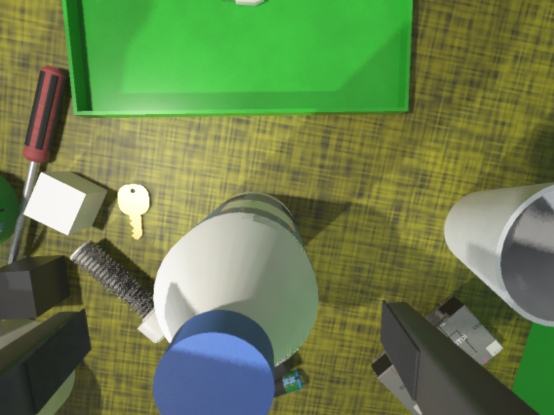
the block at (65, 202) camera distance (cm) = 23
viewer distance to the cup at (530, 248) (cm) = 25
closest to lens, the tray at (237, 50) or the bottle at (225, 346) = bottle
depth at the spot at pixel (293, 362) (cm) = 28
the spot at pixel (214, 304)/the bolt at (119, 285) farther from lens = bolt at (119, 285)
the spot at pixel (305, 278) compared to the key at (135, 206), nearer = spot at pixel (305, 278)
